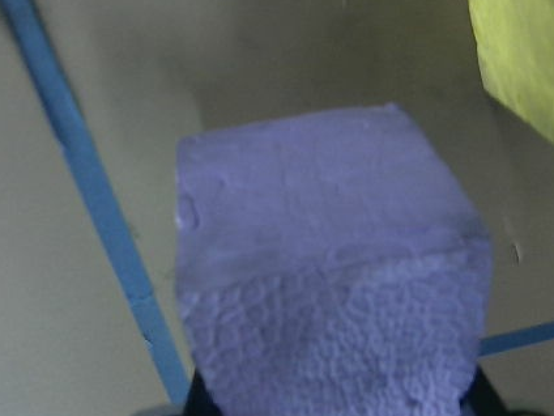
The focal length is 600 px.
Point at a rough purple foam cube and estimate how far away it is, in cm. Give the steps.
Location: (333, 270)
Edge pixels: (175, 285), (489, 285)
Apparent span = 489 - 175 = 314 px
Actual span ≈ 6.0 cm
Depth = focal length × actual span / apparent span = 600 × 6.0 / 314 = 11.5 cm
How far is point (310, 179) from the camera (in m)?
0.135
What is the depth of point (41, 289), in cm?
21.1
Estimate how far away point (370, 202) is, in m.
0.126
